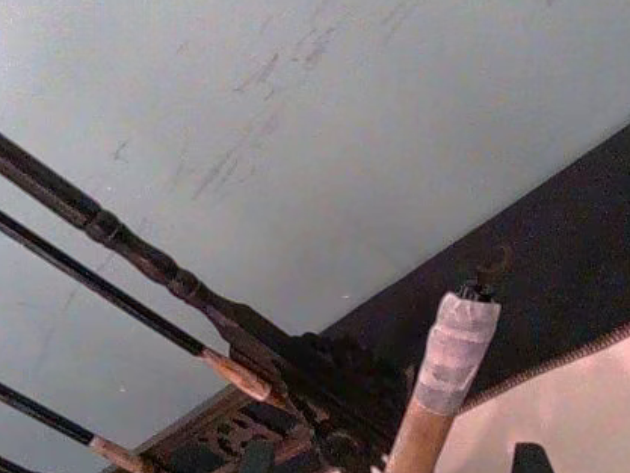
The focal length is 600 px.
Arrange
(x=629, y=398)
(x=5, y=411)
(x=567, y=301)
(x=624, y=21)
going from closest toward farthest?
(x=629, y=398)
(x=567, y=301)
(x=624, y=21)
(x=5, y=411)

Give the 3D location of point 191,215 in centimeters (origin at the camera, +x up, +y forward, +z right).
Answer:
(1.6, 47.3, -9.5)

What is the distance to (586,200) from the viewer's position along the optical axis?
34.0 cm

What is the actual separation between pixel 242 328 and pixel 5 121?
0.29 m

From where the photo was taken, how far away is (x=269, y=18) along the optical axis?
1.194ft

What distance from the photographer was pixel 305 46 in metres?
0.37

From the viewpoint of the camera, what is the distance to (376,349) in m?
0.43

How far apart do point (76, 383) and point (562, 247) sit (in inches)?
20.95

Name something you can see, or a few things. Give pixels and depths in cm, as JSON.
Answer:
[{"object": "handle", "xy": [407, 460], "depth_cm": 16.3}]

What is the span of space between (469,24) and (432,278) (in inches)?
6.90

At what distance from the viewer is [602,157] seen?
0.35 m

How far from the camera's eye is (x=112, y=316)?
1.868ft

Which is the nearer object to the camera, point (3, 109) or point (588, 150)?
point (588, 150)

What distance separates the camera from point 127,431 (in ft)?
2.29

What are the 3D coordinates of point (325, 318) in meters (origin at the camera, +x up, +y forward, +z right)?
(-0.072, 0.519, 0.010)

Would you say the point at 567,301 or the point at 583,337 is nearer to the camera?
the point at 583,337

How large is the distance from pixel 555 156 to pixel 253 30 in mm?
208

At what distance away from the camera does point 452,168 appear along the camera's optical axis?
40.3 cm
